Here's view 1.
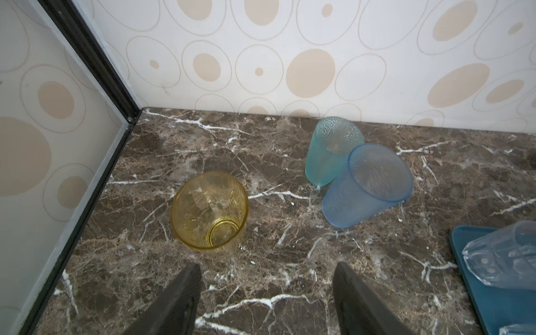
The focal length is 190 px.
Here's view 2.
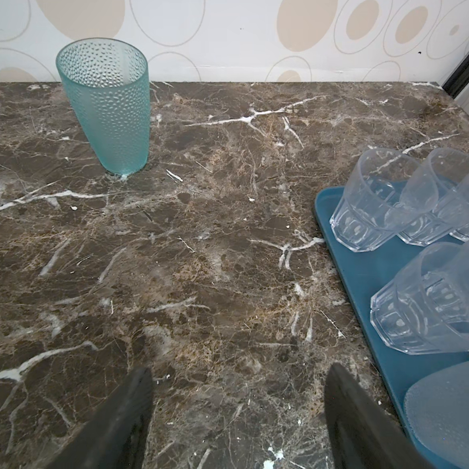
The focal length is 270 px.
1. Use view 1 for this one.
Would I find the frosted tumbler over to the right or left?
right
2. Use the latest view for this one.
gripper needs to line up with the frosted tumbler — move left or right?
left
